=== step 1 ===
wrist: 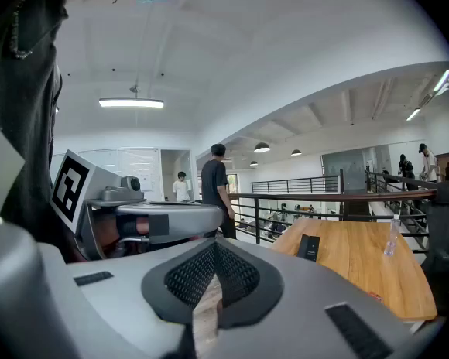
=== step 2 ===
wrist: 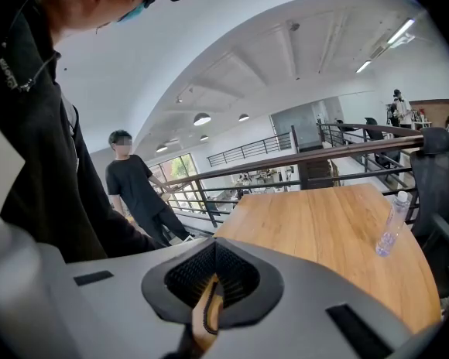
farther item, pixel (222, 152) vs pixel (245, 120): pixel (222, 152)
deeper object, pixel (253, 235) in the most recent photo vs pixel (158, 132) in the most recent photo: pixel (158, 132) in the most recent photo
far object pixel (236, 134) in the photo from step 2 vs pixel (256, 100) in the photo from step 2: pixel (236, 134) in the photo from step 2
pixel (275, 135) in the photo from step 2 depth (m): 5.82
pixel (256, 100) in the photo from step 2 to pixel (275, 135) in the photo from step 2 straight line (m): 2.07
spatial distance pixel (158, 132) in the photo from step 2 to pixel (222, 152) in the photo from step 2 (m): 4.14
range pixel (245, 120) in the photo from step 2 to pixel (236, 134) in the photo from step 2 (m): 0.92
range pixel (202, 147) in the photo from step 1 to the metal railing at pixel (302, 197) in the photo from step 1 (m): 2.63
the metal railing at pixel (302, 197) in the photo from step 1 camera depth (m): 1.29
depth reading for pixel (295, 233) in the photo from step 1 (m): 0.86
